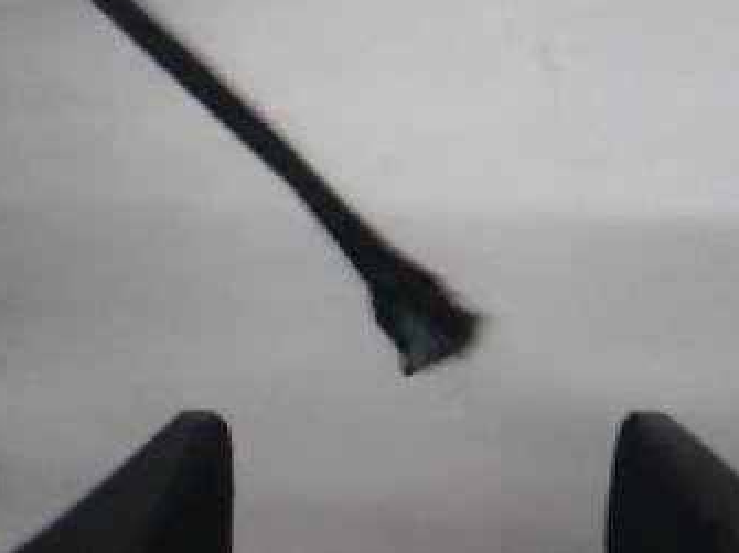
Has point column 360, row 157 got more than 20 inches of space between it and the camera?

no

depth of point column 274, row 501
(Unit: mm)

approximately 253 millimetres

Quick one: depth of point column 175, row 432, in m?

approximately 0.110 metres

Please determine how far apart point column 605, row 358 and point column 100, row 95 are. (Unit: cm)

approximately 13.2 centimetres

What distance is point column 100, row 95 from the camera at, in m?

approximately 0.259 metres

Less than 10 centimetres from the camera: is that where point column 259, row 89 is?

no

